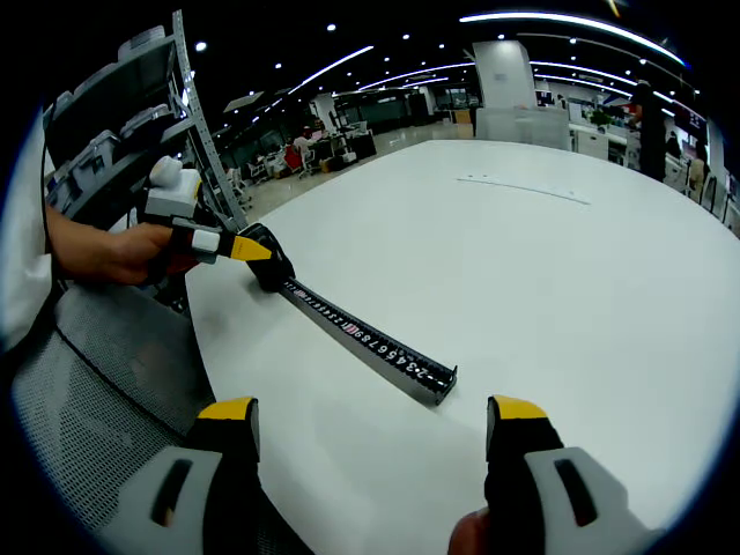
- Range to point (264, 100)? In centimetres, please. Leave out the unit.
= 417.0
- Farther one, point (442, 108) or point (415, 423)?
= point (442, 108)
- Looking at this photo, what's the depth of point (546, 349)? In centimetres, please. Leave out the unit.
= 15.8
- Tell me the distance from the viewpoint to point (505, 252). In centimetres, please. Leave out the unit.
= 26.0
